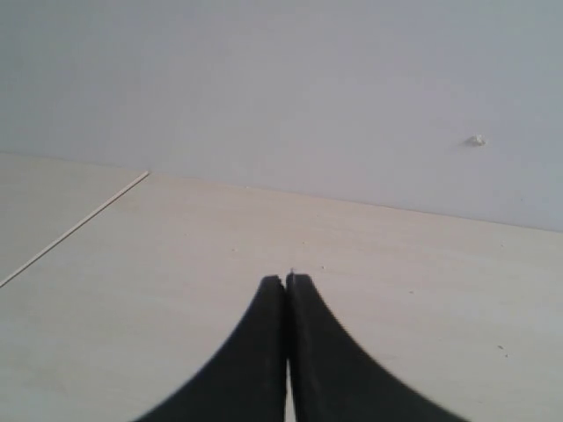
Tell me which of the spot at column 130, row 199 and the spot at column 512, row 369 is more distant from the lens.
Answer:
The spot at column 130, row 199.
Verify: the spot at column 485, row 315 has smaller depth from the camera than the spot at column 347, row 388. Return a boolean.
Answer:
False
Would you say the spot at column 109, row 219 lies more than 330 millimeters from where the camera is? Return a boolean.
Answer:
True
how far is it the spot at column 130, row 199 to the spot at column 259, row 168
Answer in mm. Roughly is fine.
Answer:
213 millimeters.
Please compare the spot at column 259, row 168 and the spot at column 548, row 347 and say which is nearer to the camera.
Answer:
The spot at column 548, row 347.
Measure the straight-line distance from the spot at column 109, row 219 to the spot at column 512, row 369. Answer in mm. Roughly is fine.
Answer:
521 millimeters.
Determine the distance from the spot at column 548, row 347 to the spot at column 485, row 315. Answer in mm. Roughly is fine.
Answer:
64 millimeters.
